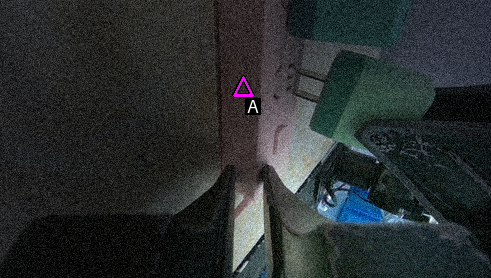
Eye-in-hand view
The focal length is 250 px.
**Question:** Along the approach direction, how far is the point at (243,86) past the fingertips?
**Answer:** approx. 0.6 in

